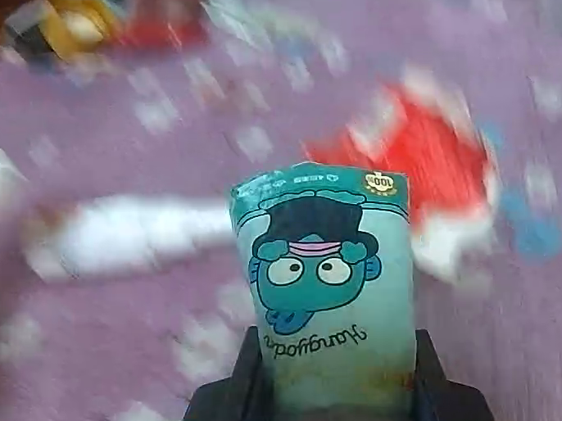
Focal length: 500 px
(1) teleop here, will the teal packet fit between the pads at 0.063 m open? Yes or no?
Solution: Yes.
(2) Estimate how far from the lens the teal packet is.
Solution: Roughly 0.110 m.
